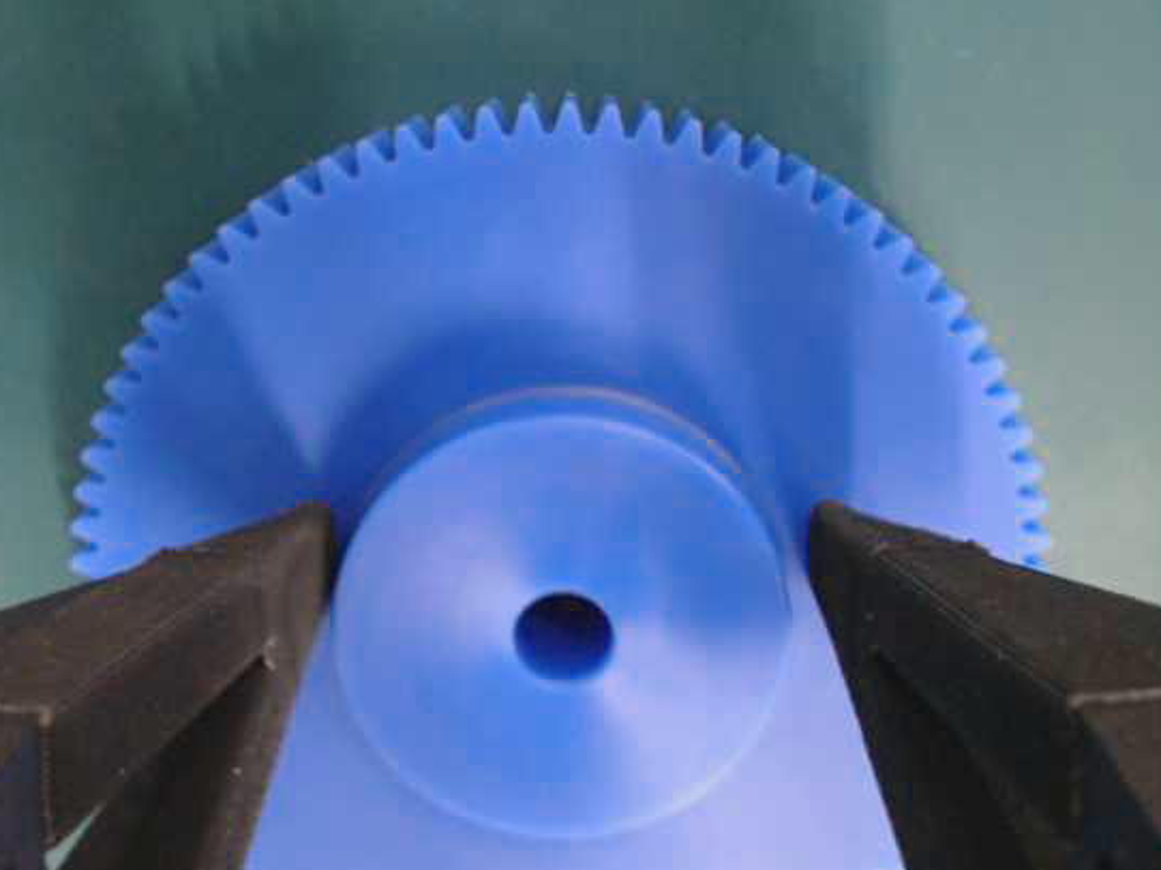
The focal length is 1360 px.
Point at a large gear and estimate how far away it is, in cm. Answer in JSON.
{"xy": [598, 324], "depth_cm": 16.7}
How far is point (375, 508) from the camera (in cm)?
16.4
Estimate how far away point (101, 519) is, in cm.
17.3
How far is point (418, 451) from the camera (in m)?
0.17
